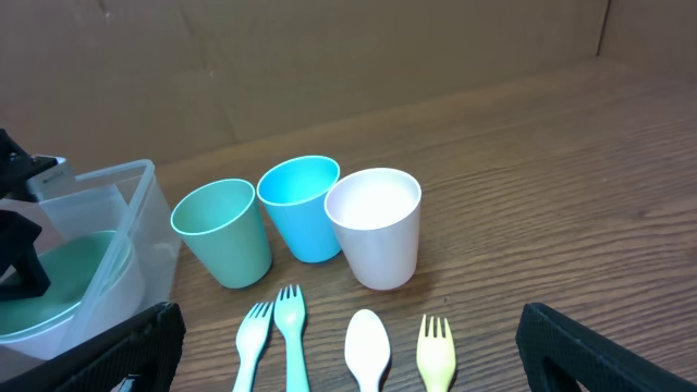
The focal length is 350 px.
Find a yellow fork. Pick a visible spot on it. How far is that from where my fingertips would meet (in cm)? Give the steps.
Where the fingertips would meet: at (344, 323), depth: about 9.5 cm
Yellow fork: at (437, 363), depth: about 23.3 cm
Forward = object depth - fingertip depth = 23.3 - 9.5 = 13.8 cm
Right of the fingertips: about 6.1 cm
Down from the fingertips: about 7.7 cm
Distance = sqrt(forward^2 + right^2 + down^2) = sqrt(13.8^2 + 6.1^2 + 7.7^2) = 16.9 cm
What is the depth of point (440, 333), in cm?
25.4
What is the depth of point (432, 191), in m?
0.40
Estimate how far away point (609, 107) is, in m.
0.48
